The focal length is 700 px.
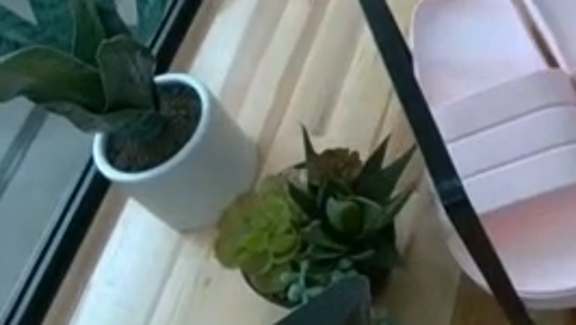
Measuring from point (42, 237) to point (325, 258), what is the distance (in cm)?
30.7

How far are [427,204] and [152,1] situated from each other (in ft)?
0.73

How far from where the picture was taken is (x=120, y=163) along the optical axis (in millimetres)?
542

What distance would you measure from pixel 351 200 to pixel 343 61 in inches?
9.42

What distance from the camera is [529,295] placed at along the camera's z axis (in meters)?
0.34

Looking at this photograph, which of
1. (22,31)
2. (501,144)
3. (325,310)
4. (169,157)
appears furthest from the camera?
(169,157)

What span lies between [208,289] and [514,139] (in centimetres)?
26.8

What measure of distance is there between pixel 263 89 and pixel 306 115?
59 mm

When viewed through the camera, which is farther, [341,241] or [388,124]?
[388,124]

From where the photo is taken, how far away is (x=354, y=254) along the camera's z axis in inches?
16.06

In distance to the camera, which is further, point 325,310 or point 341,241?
point 341,241

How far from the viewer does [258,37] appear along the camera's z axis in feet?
2.21

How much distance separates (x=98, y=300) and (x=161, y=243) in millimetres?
62

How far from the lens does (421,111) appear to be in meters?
0.30

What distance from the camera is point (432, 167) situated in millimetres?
285

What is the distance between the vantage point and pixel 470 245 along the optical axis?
0.29m

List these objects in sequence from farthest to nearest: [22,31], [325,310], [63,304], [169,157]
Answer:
[63,304]
[169,157]
[22,31]
[325,310]

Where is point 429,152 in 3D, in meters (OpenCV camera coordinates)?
(0.059, -0.004, 0.290)

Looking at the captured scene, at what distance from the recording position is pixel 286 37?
0.66 metres

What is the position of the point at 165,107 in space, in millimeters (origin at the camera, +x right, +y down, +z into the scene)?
(-86, -40, 555)

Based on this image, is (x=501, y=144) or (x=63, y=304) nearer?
(x=501, y=144)

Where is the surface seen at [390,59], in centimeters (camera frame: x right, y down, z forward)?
(4.8, -4.8, 32.7)

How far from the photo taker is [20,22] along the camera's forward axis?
0.48m
